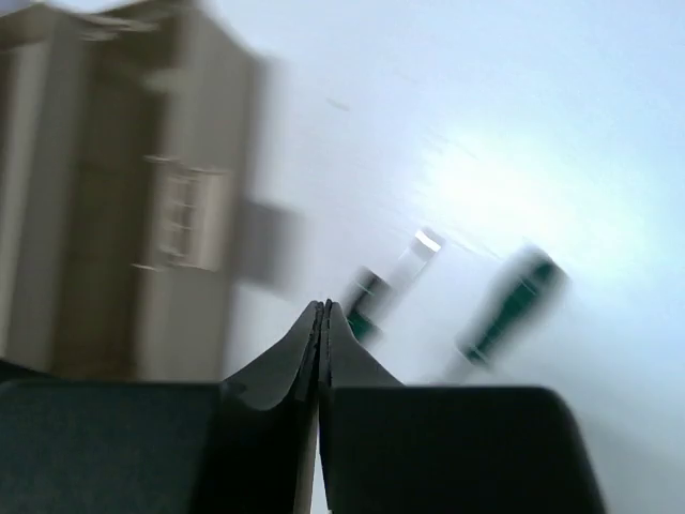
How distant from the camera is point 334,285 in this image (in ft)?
1.37

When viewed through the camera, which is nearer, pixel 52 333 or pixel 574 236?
pixel 574 236

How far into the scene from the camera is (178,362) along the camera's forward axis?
39.9cm

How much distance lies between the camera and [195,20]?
1.239 ft

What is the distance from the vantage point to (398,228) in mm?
391

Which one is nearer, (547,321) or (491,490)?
(491,490)

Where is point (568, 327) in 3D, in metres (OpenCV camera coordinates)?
(0.174, 0.049, 0.320)

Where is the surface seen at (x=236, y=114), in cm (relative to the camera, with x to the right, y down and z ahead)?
(-11.1, -15.5, 43.3)

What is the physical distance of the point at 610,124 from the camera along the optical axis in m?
0.32

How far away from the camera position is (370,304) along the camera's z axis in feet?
1.31

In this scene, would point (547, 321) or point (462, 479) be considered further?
point (547, 321)

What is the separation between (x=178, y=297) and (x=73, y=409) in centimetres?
37.7

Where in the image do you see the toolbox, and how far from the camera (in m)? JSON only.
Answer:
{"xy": [130, 193], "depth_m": 0.506}

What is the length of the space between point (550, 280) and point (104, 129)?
1.553 feet

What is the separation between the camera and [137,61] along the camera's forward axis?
19.41 inches

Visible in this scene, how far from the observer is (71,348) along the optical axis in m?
0.45

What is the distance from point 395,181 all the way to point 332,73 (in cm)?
14.1

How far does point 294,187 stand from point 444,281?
0.620ft
